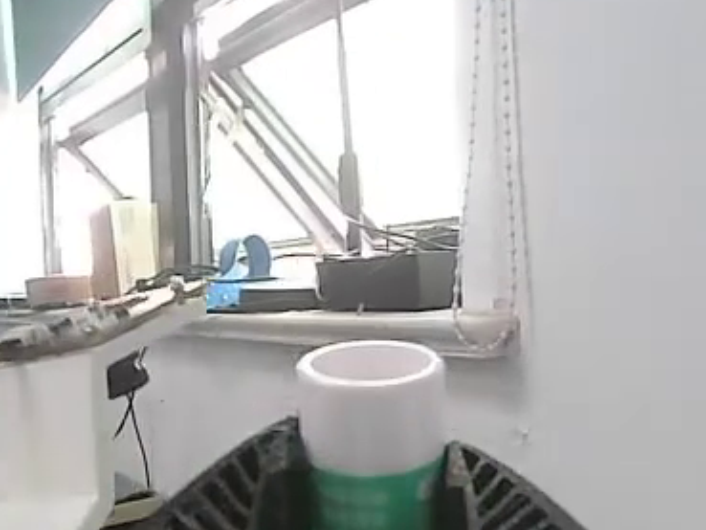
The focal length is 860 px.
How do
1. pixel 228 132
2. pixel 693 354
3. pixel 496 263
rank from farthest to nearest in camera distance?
pixel 228 132, pixel 496 263, pixel 693 354

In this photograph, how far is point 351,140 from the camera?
1119 mm

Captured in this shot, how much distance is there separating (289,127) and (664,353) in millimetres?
805

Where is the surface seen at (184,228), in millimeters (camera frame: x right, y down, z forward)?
(-298, -64, 1565)

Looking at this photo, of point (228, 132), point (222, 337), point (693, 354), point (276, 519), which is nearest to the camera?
point (276, 519)

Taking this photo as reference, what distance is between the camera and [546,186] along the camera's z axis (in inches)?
26.02

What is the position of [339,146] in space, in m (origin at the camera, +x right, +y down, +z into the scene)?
(-0.017, -0.158, 1.152)

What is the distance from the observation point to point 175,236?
1588 millimetres

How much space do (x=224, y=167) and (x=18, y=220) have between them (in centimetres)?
129.2

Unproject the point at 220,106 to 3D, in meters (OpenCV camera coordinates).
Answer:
(-0.217, -0.263, 1.454)

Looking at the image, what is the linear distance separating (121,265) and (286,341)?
74.2 centimetres

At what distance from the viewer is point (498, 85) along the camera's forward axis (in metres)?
0.701

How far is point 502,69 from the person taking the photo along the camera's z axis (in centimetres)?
69.7

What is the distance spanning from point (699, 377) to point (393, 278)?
375 mm

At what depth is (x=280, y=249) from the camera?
1.305 meters

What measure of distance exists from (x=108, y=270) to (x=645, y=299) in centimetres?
127.0

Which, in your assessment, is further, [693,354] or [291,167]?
[291,167]

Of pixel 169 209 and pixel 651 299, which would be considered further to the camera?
pixel 169 209

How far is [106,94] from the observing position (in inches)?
76.12

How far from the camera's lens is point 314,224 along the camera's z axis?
1230mm

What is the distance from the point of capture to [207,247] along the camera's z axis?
4.993 feet

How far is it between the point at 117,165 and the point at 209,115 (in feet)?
1.538

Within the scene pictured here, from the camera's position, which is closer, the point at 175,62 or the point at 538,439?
the point at 538,439
